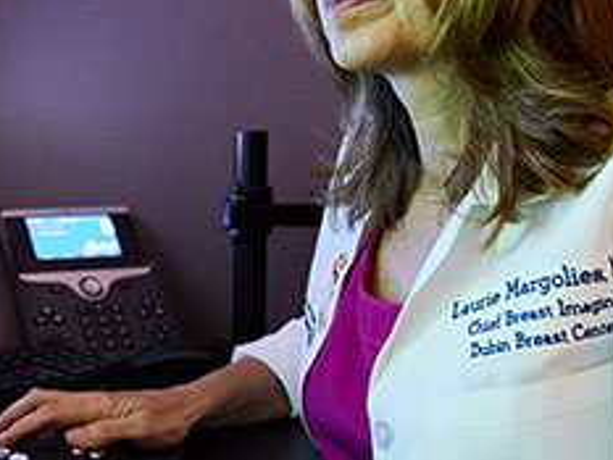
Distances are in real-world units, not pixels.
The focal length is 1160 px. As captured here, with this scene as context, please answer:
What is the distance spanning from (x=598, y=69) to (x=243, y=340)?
2.43ft

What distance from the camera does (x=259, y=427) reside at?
119cm

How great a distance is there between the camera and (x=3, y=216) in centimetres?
154

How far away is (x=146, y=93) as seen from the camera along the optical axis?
5.68 ft

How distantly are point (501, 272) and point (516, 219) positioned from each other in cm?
5

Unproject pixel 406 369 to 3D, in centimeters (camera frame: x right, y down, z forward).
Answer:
(8, 11, 95)

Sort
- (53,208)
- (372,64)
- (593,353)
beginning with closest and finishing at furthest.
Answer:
(593,353) → (372,64) → (53,208)

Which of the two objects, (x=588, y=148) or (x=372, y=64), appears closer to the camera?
(x=588, y=148)

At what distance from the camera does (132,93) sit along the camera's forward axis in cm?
173

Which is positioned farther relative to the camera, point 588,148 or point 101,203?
point 101,203

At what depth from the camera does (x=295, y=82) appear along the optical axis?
179cm

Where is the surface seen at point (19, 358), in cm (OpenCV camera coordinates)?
(-32, 14, 126)

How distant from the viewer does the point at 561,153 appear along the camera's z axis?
93cm

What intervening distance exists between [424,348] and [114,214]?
31.7 inches

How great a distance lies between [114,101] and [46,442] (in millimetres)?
818

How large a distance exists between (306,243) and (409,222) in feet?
1.93

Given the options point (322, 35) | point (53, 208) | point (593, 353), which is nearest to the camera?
point (593, 353)

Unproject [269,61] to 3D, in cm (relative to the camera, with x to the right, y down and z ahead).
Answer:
(-6, -25, 177)

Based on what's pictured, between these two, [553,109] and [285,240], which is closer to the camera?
[553,109]

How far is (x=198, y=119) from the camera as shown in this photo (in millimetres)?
1754

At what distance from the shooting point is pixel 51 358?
1267 millimetres

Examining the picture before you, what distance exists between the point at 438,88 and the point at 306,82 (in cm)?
64

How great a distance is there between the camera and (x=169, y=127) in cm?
175
